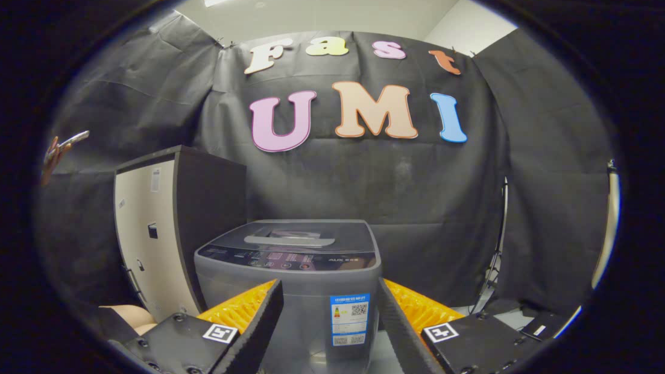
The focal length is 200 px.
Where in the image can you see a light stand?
(496, 259)

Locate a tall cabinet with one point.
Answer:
(167, 223)

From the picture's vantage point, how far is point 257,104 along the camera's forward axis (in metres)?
0.768

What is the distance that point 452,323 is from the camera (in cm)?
5.7

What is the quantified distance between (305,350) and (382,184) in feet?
2.108

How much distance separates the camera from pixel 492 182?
0.719 m

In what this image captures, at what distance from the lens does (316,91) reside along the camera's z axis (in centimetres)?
73.4

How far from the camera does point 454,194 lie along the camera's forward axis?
70.7 centimetres

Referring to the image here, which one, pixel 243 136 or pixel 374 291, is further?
pixel 243 136

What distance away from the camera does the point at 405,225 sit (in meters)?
0.704

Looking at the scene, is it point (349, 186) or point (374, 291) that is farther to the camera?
point (349, 186)

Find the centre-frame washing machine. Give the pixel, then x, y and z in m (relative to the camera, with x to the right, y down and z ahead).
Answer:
[289, 295], at (-0.067, 0.188, 0.253)

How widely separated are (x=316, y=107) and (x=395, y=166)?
40.5 centimetres

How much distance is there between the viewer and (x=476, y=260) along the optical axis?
714 millimetres

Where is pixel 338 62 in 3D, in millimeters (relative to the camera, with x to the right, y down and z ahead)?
(25, -677, 752)

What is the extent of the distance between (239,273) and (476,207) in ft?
3.002

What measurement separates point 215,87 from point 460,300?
180.2 cm

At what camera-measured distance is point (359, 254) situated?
0.328 meters

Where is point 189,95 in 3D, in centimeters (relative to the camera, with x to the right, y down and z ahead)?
(-64.1, -50.3, 62.3)

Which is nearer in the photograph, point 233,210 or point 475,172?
point 233,210
